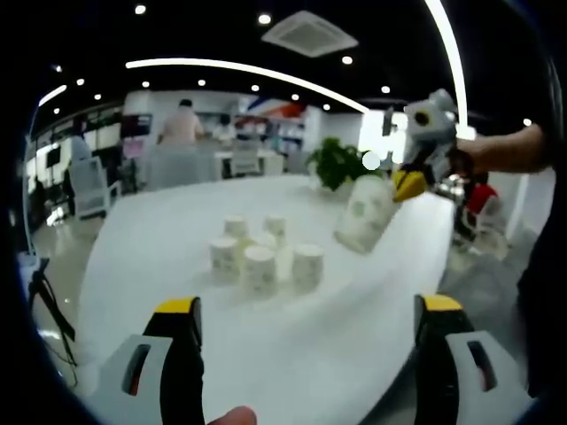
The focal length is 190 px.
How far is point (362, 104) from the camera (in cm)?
498.5
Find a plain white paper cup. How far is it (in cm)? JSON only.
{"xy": [223, 247], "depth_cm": 30.3}
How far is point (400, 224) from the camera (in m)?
0.722
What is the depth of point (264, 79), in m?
4.473
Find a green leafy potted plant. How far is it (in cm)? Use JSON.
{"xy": [339, 166], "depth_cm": 81.1}
